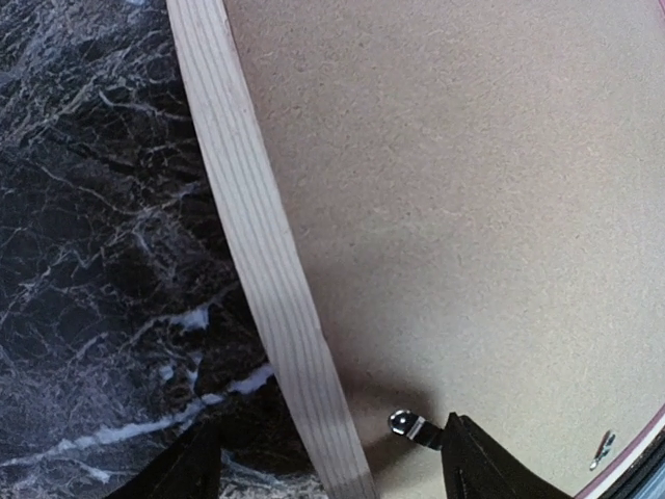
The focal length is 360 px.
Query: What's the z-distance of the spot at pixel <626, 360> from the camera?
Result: I'd say 13.0 centimeters.
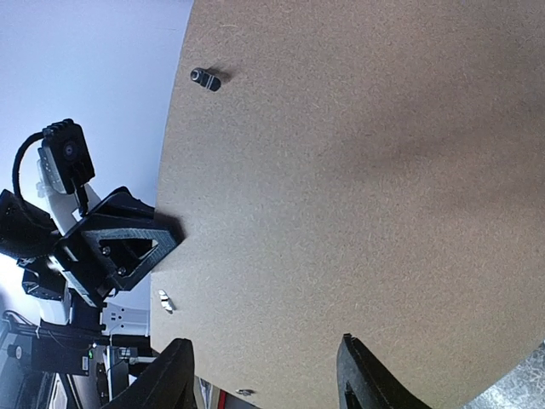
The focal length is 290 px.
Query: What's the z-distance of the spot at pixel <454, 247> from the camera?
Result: I'd say 13.0 centimeters.
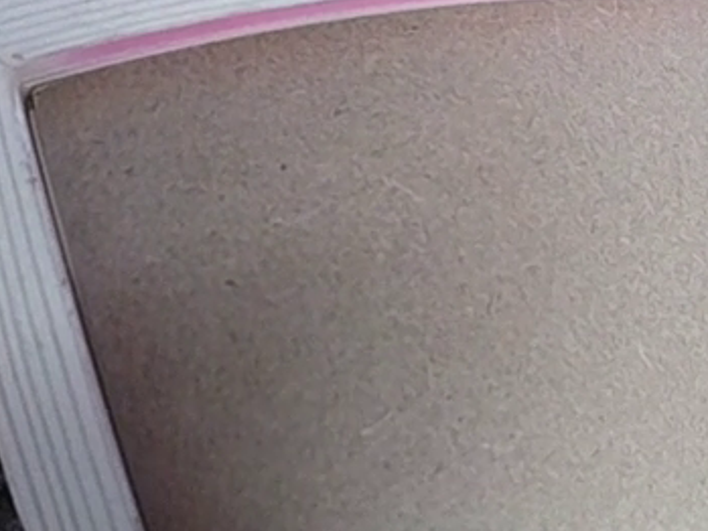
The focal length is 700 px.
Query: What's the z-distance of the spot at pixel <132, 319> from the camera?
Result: I'd say 9.4 centimeters.
